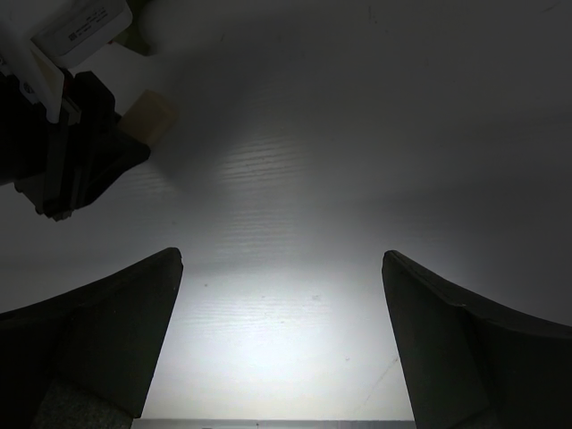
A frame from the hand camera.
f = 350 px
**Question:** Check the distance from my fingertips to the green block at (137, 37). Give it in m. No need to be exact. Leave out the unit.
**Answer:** 0.24

